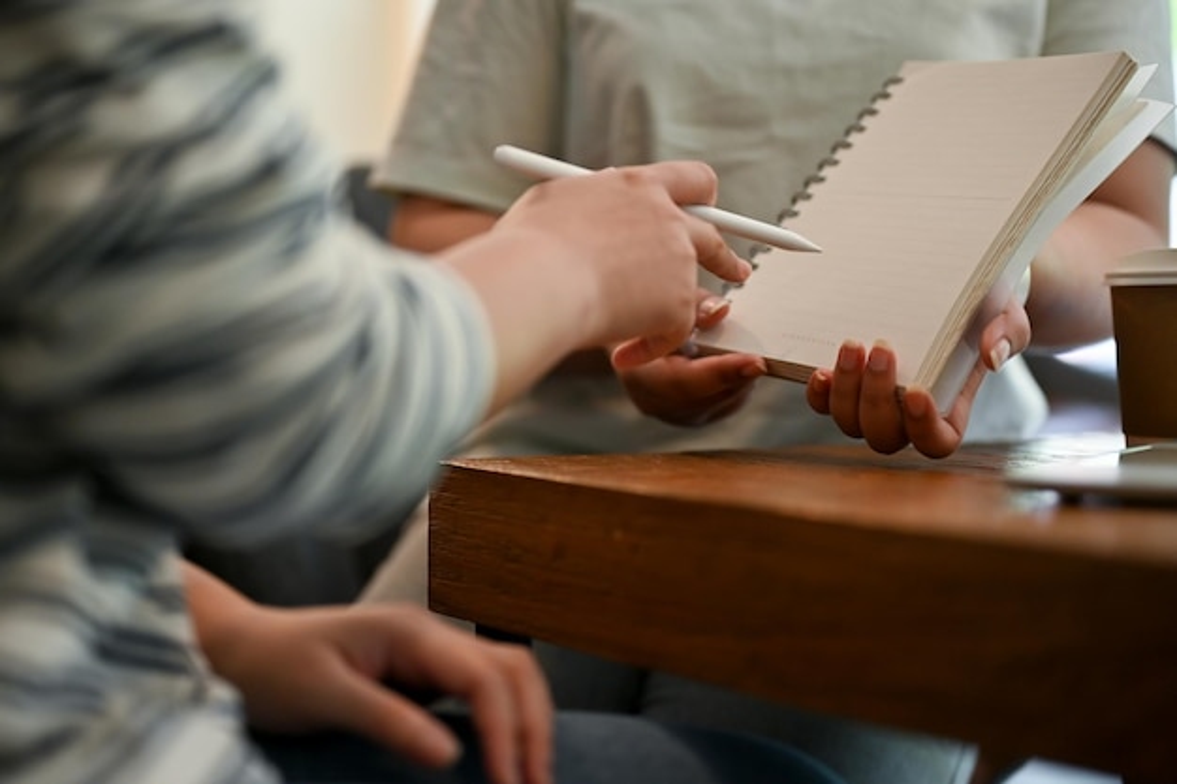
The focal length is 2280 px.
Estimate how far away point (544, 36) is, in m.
1.343
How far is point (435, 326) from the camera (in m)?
0.731
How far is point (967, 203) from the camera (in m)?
1.026
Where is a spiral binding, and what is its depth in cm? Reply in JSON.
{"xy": [830, 160], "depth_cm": 112.8}
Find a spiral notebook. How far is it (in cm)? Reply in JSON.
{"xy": [937, 211], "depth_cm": 104.0}
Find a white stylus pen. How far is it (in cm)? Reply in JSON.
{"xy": [702, 213], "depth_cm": 93.3}
